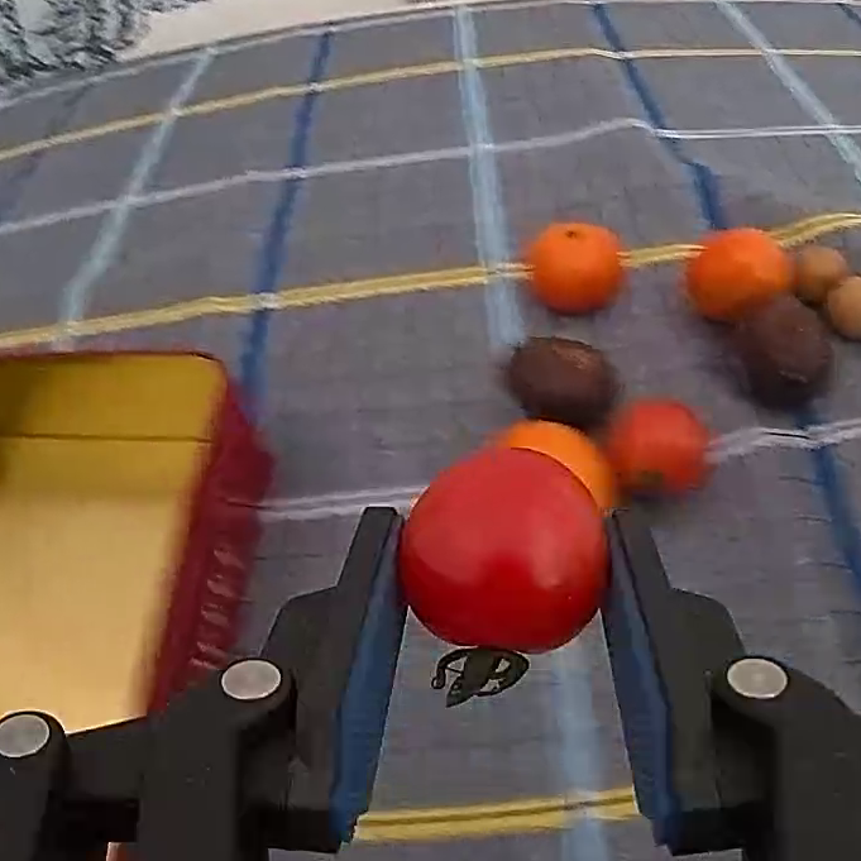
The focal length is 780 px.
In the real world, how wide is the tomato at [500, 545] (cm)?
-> 2.9 centimeters.
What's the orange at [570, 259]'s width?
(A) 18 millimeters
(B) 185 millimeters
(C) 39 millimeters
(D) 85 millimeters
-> (C) 39 millimeters
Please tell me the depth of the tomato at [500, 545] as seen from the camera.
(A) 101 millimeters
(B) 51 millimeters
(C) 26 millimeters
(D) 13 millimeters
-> (A) 101 millimeters
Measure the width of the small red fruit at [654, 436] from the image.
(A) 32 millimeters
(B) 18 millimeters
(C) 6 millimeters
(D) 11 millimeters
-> (A) 32 millimeters
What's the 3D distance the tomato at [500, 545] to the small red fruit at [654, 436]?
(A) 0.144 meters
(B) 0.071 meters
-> (A) 0.144 meters
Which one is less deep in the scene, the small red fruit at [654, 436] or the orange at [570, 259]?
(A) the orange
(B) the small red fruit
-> (B) the small red fruit
